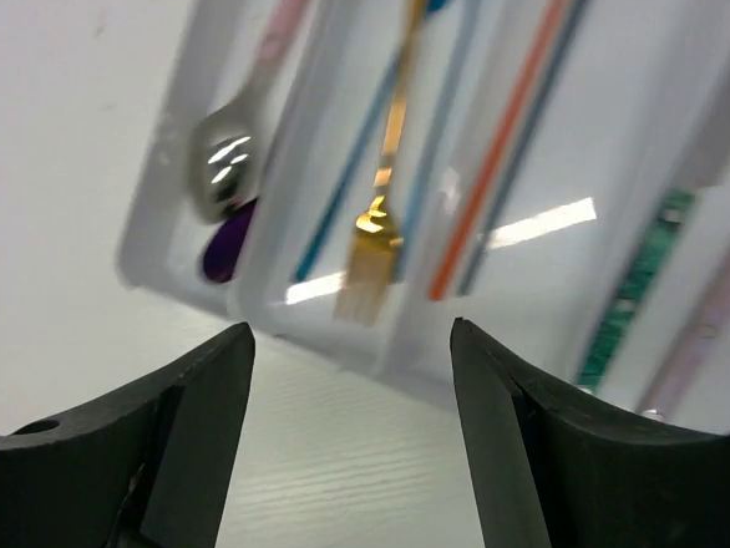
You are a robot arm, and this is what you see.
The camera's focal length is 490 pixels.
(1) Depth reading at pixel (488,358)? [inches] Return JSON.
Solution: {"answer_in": 4.3}
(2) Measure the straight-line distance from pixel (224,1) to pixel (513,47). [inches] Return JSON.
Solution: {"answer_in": 6.5}
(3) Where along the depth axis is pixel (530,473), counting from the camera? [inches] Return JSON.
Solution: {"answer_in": 3.1}
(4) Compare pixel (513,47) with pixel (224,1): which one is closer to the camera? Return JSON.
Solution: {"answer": "pixel (513,47)"}
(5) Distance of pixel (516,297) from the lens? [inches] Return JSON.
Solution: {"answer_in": 9.5}
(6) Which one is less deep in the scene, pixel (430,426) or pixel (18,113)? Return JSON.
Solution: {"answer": "pixel (430,426)"}
